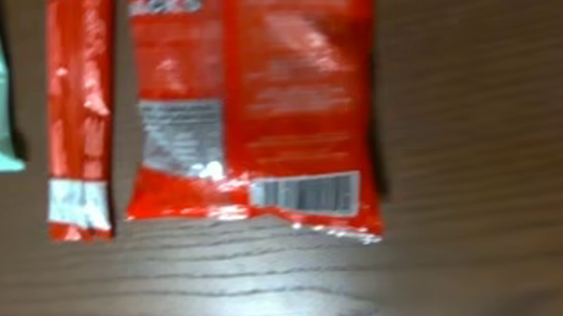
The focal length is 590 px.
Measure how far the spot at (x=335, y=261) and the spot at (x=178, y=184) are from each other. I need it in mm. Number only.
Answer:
87
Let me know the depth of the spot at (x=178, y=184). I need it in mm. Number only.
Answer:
235
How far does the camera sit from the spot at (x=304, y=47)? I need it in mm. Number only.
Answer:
228
